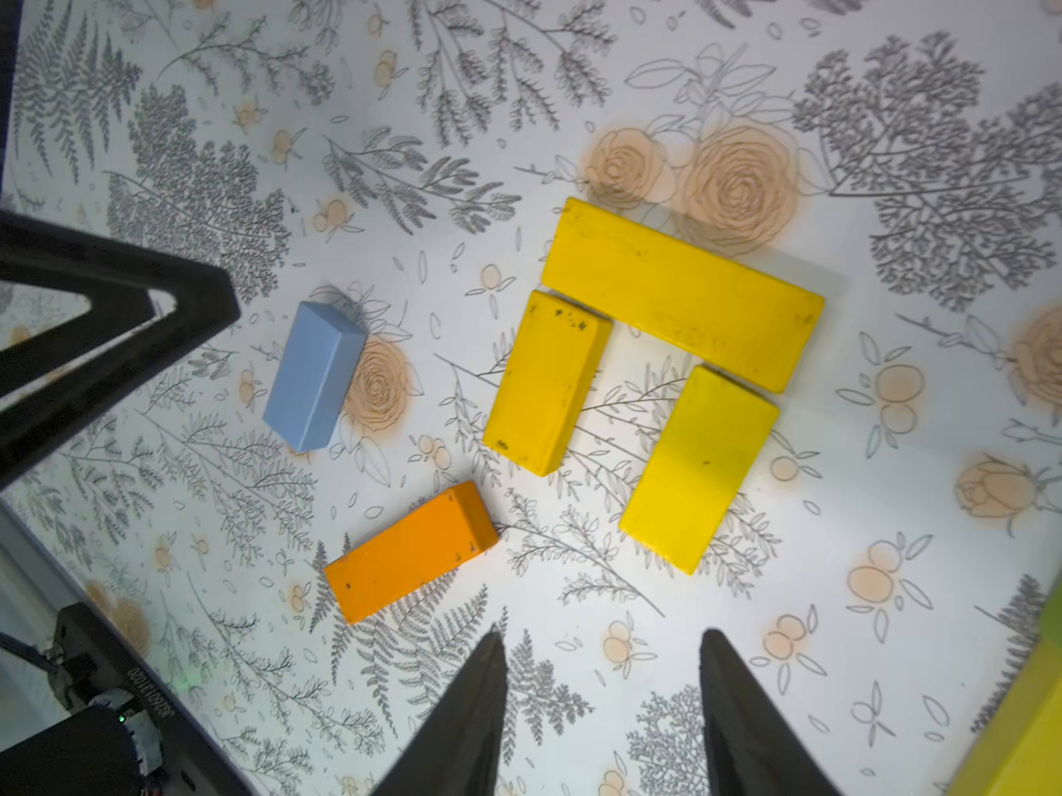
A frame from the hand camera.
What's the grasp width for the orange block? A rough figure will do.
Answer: Approximately 27 millimeters
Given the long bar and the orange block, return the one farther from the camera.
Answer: The orange block
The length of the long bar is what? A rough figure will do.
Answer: Approximately 89 millimeters
